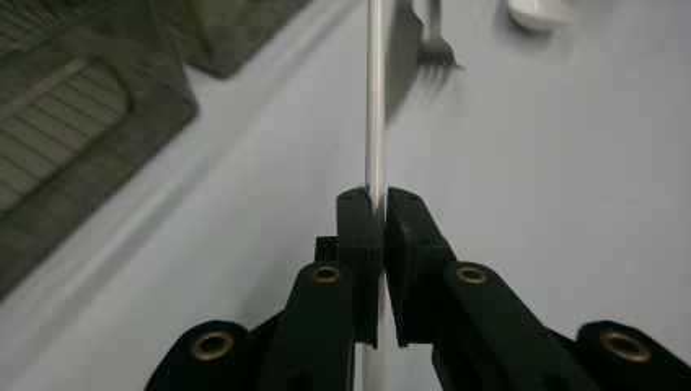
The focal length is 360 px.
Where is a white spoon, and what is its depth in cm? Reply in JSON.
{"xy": [540, 15], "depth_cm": 23.8}
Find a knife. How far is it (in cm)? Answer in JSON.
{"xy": [406, 28], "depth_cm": 24.4}
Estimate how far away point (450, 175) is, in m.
0.190
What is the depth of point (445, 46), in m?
0.236
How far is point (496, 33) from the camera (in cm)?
24.9
